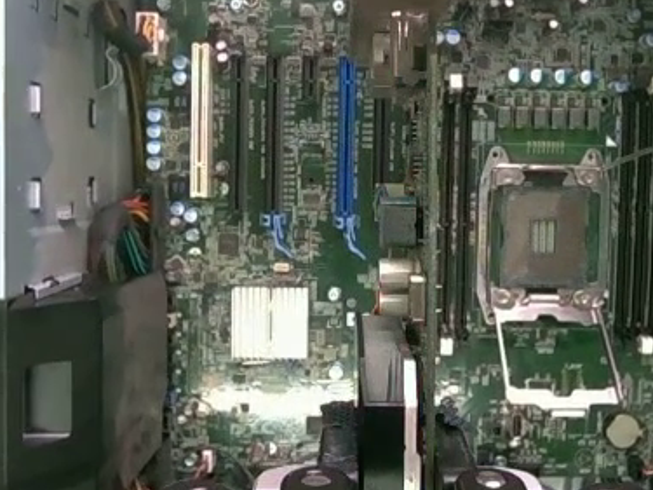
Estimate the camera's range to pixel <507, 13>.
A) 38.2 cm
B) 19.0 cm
A)
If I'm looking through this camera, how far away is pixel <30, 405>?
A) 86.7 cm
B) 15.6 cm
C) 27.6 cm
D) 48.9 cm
C)
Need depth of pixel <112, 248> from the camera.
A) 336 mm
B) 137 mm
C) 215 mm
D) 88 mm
A)
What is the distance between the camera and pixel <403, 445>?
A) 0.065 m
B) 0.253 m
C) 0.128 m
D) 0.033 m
C)
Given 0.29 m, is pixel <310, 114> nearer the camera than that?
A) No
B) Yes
A)
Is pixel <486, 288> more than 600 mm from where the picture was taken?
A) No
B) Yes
A)
